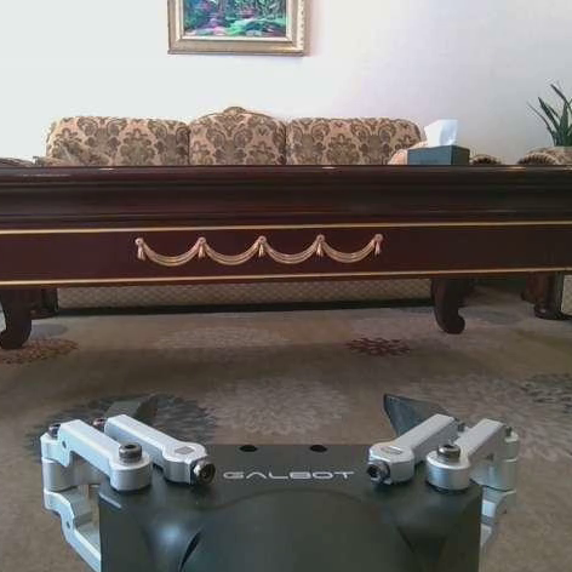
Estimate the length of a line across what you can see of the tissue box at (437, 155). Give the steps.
Real size ≈ 15.4 cm
Edge pixels: (407, 155), (469, 155)
Size in pixels = 469 - 407 = 62 px
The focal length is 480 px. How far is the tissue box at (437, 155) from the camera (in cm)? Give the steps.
Distance = focal length * real size / size in pixels = 480 * 15.4 / 62 = 119.2 cm
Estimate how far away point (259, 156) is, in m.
2.565
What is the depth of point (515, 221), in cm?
90.1
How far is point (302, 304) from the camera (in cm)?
210.7
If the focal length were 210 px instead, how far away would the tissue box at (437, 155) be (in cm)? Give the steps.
Distance = focal length * real size / size in pixels = 210 * 15.4 / 62 = 52.2 cm
